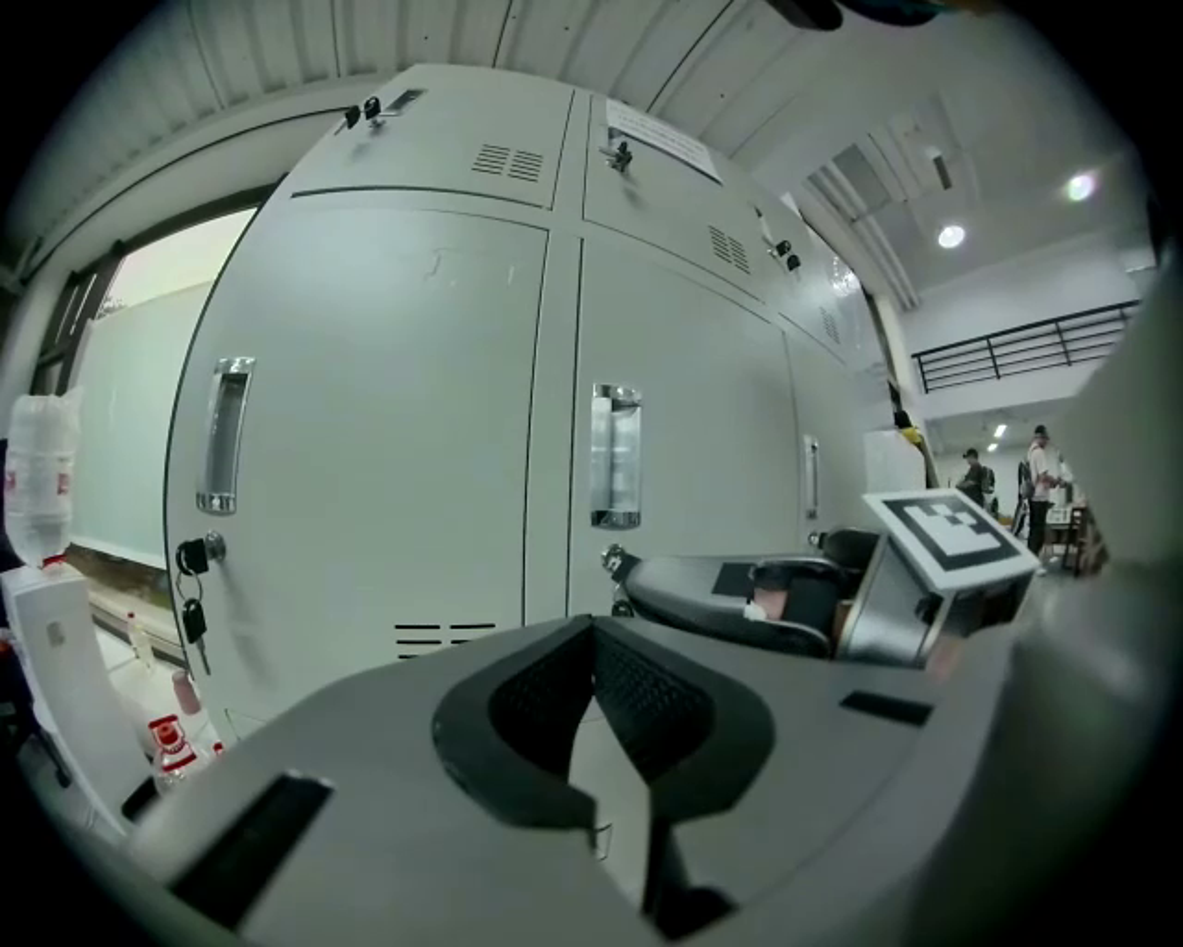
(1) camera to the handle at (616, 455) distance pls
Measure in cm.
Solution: It's 21.0 cm away.
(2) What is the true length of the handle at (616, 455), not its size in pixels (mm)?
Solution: close to 111 mm
